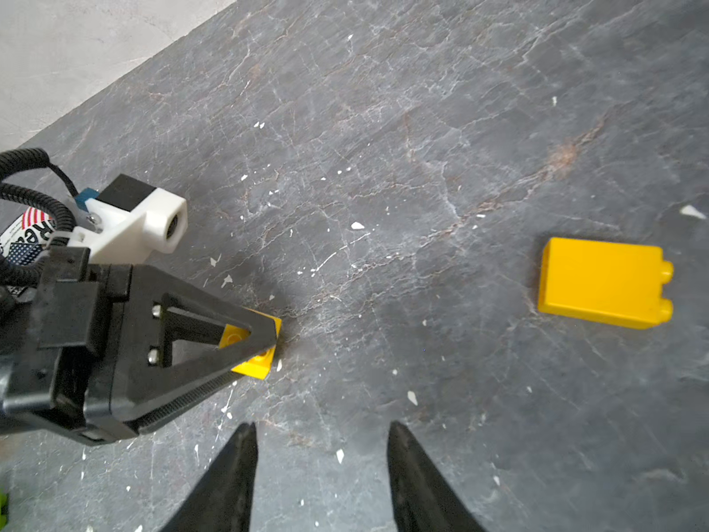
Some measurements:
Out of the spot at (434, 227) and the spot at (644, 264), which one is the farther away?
spot at (434, 227)

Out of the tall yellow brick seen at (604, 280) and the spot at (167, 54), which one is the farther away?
spot at (167, 54)

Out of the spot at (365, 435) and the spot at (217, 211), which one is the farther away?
spot at (217, 211)

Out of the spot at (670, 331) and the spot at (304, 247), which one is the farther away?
spot at (304, 247)

